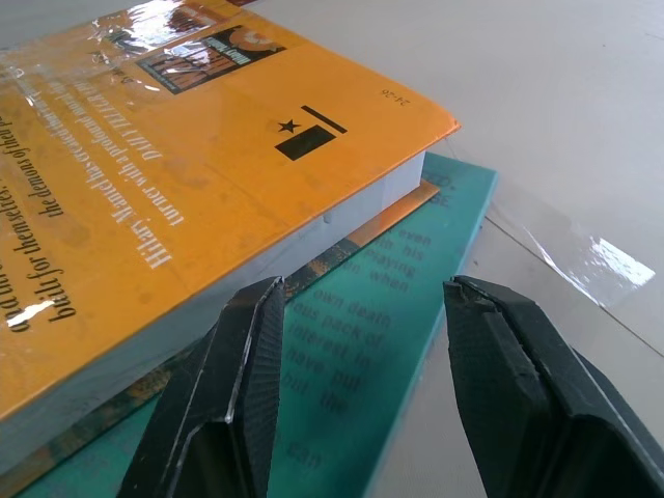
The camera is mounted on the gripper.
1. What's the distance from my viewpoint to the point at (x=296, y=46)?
About 18.6 cm
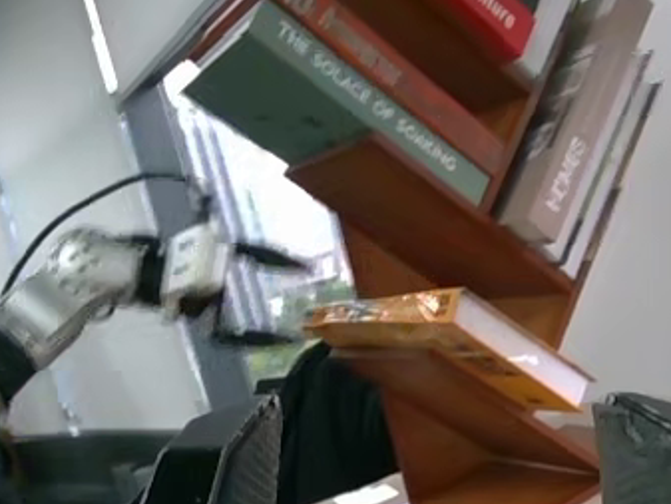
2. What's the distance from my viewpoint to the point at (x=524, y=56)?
About 64.6 cm
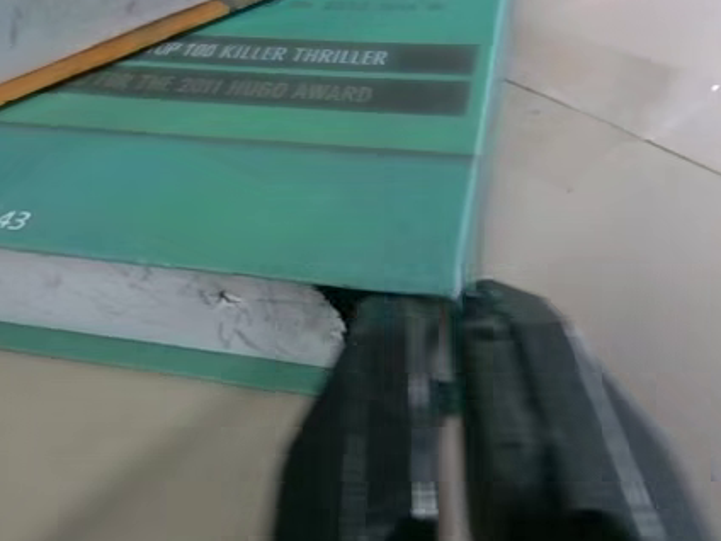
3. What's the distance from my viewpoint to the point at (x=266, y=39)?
About 13.0 cm
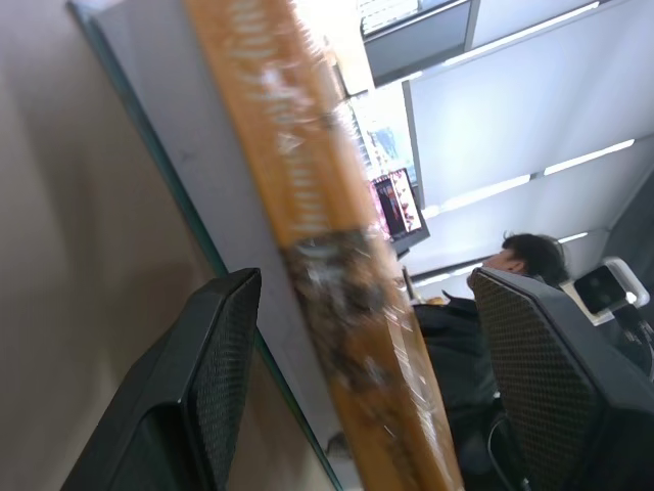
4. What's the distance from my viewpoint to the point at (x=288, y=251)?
About 9.6 cm
